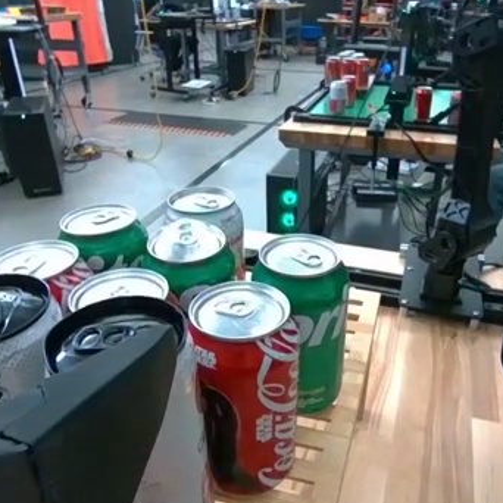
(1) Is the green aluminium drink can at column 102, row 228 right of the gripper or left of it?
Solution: left
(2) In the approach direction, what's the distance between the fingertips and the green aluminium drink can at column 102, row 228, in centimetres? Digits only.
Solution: 22.9
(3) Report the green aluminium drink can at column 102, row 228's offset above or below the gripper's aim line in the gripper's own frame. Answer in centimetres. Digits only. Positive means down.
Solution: 3.6
